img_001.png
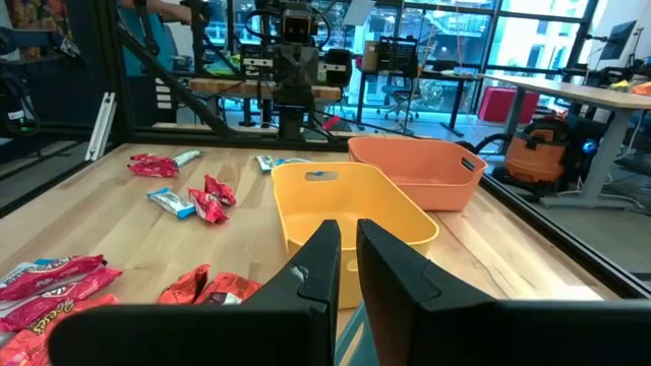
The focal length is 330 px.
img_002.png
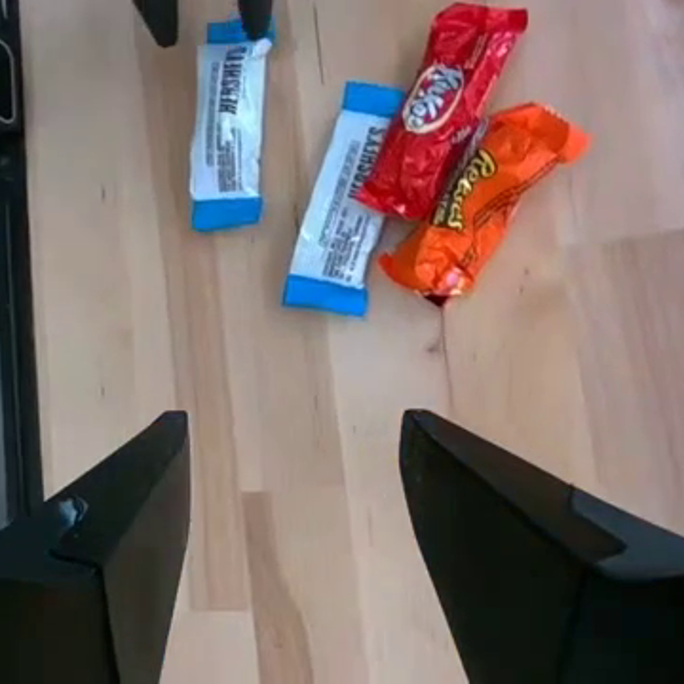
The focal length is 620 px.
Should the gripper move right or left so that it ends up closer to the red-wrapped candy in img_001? left
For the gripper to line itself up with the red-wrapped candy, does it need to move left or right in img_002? right
